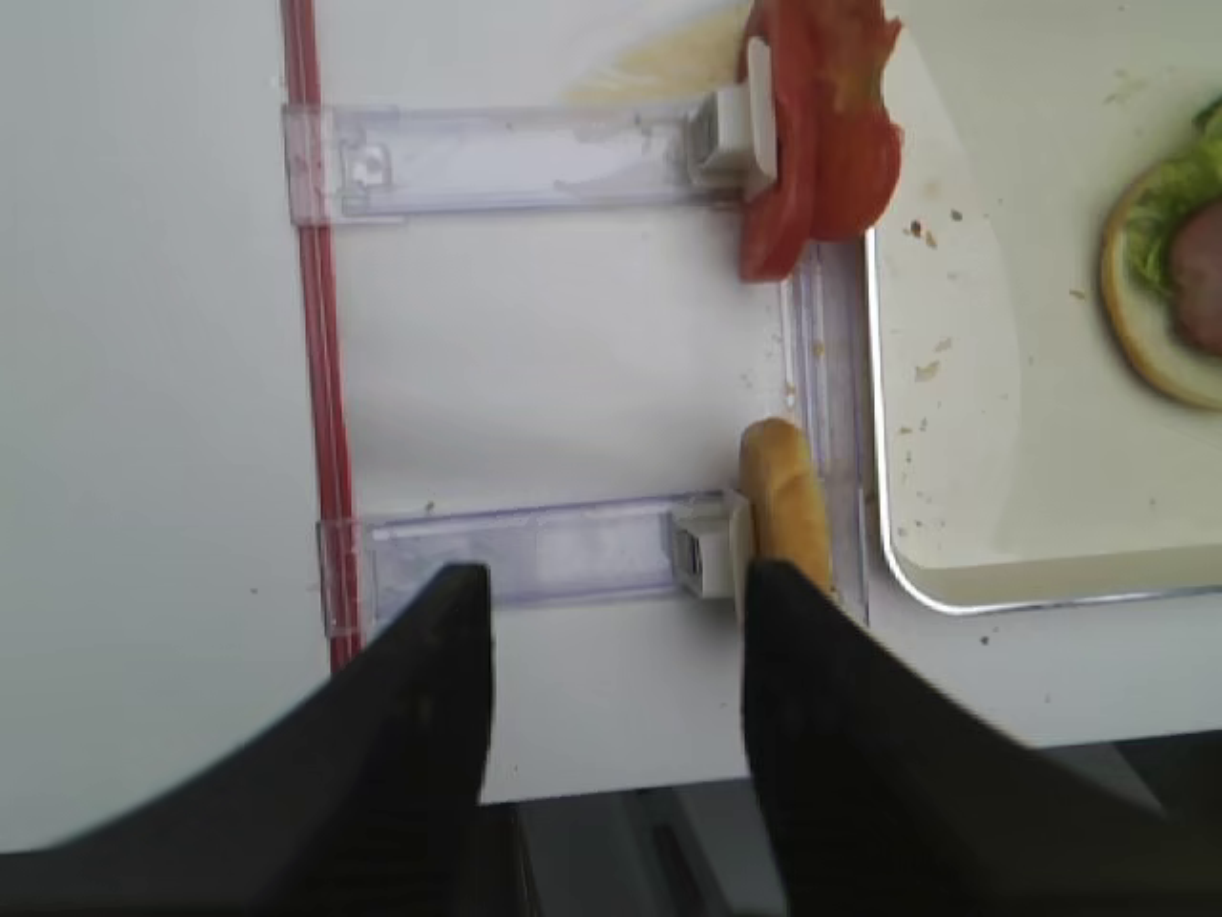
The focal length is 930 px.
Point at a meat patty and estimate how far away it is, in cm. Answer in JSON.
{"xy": [1190, 256], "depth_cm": 31.7}
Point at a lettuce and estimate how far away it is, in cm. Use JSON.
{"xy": [1186, 182], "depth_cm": 31.6}
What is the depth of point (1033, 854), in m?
0.06
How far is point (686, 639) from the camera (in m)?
0.34
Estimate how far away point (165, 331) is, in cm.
31.2
